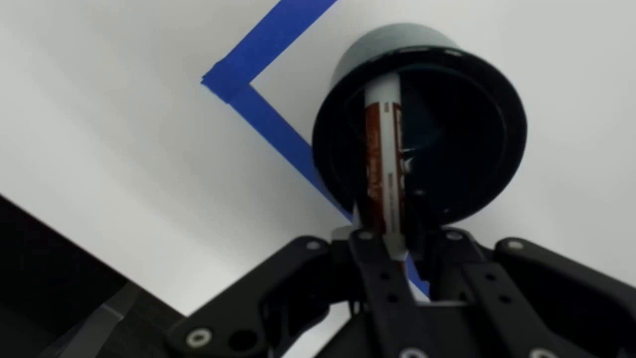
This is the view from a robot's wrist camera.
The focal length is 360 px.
Prompt: How far apart are pixel (x=217, y=87) and the marker near (x=385, y=144) in real space, point to point? In inches, please. A rough figure will do.
Response: 6

Prompt: Which of the marker near (x=385, y=144) and pixel (x=217, y=87) is at the greater distance from the camera?
Response: pixel (x=217, y=87)

Prompt: Looking at this photo, what's the depth of pixel (x=200, y=204)? In inches, please. A rough figure will do.
Response: 13

